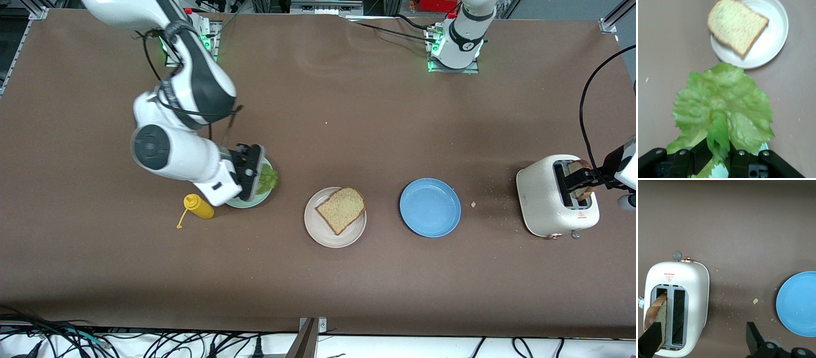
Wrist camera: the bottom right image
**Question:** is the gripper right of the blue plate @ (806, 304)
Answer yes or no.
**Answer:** no

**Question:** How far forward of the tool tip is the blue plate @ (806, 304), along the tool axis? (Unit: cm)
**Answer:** 28

